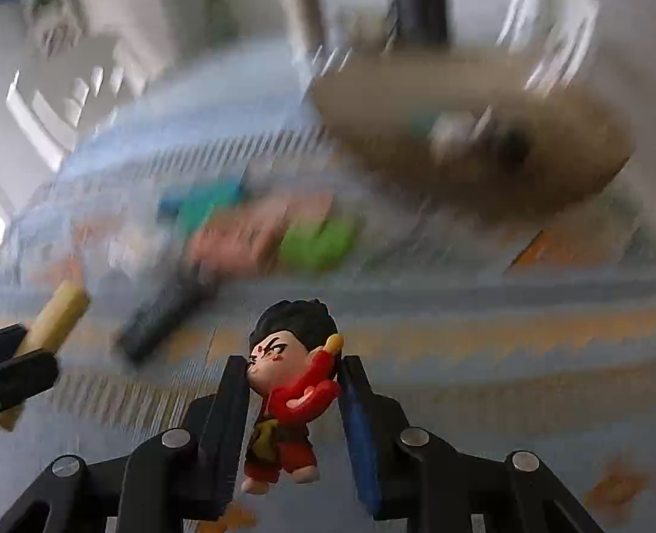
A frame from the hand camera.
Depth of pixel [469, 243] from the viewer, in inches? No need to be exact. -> Approx. 9in.
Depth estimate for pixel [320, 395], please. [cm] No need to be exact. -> Approx. 10cm.
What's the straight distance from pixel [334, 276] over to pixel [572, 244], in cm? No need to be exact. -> Approx. 18cm.
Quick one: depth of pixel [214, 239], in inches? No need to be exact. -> Approx. 9in.
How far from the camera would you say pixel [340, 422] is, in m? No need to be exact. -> Approx. 0.17m.
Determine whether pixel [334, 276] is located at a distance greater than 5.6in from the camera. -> Yes.
